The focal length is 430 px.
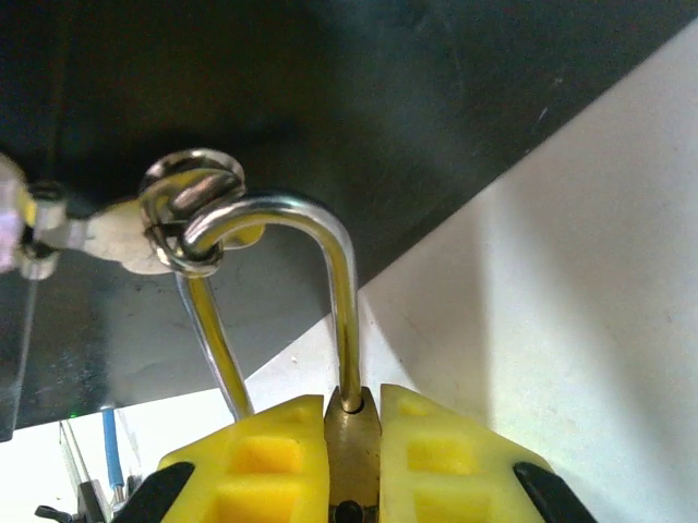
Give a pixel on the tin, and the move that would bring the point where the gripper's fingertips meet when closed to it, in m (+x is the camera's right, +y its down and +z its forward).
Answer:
[327,87], offset (-0.004, -0.057, -0.036)

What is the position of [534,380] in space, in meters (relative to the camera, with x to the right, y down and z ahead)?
(0.034, 0.022, 0.077)

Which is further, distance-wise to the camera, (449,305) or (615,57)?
(449,305)

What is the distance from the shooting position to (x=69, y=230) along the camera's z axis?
0.06m

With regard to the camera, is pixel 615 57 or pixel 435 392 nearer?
pixel 615 57

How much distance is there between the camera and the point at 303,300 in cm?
11.2

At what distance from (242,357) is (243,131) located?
0.10m

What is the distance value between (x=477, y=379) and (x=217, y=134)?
6.6cm

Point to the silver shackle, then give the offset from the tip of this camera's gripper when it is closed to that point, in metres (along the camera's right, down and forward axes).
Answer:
[327, 234], offset (-0.004, -0.038, -0.027)

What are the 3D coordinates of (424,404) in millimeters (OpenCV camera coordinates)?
(15, 28, 84)

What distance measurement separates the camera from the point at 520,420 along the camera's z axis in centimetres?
7.9

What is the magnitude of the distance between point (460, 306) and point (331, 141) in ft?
0.15

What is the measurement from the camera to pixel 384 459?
67 mm

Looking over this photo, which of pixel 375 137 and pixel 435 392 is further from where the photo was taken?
pixel 435 392

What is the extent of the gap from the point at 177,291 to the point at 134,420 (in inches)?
9.90

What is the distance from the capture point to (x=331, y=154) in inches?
2.75

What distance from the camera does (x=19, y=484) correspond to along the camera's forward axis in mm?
586

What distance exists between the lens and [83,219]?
61 mm

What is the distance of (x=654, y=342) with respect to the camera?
6.3 centimetres
